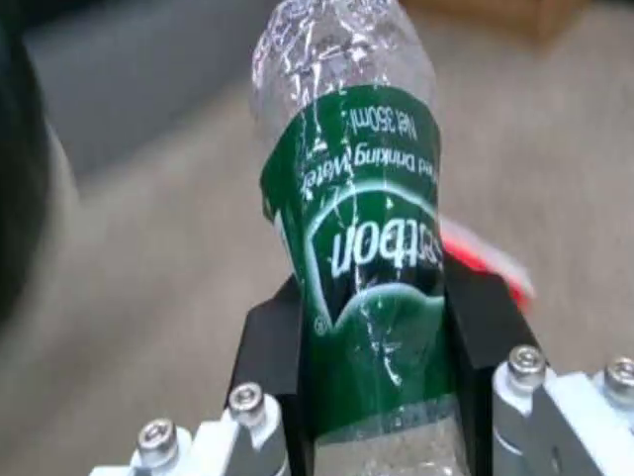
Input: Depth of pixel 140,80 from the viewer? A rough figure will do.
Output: About 83cm from the camera.
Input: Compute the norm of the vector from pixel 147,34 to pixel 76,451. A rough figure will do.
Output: ~52cm
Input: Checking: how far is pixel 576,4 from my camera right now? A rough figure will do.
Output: Pixel 576,4 sits about 105cm away.
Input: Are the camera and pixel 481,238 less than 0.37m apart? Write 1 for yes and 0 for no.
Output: 0
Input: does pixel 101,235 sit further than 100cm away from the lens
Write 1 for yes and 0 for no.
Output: 0
